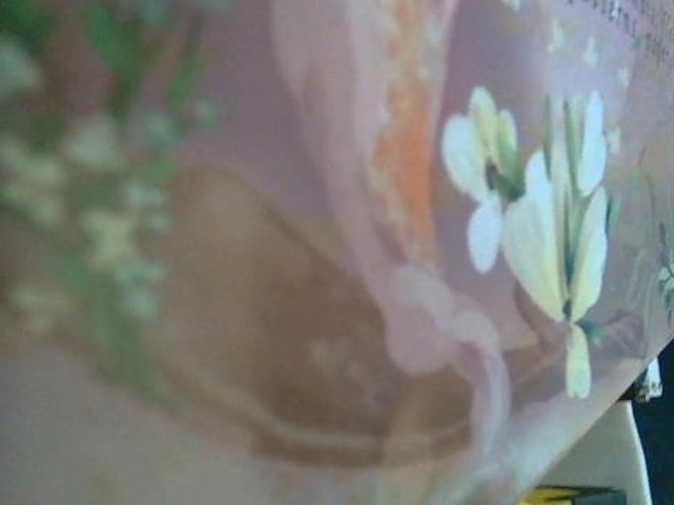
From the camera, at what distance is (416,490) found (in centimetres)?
5.7

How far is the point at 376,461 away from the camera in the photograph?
0.175 feet

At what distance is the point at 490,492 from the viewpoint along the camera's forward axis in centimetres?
6.6

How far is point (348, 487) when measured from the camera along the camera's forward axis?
0.05 meters
